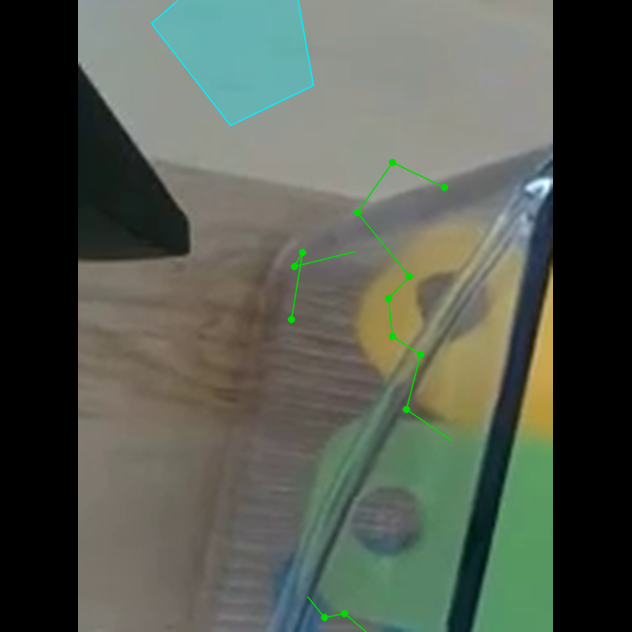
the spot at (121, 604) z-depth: 19.0cm
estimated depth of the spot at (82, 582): 18.7cm
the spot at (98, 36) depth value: 17.9cm
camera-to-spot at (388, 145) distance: 20.2cm
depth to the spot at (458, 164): 20.9cm
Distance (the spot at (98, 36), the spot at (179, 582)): 9.9cm
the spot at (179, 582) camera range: 19.4cm
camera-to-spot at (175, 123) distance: 18.6cm
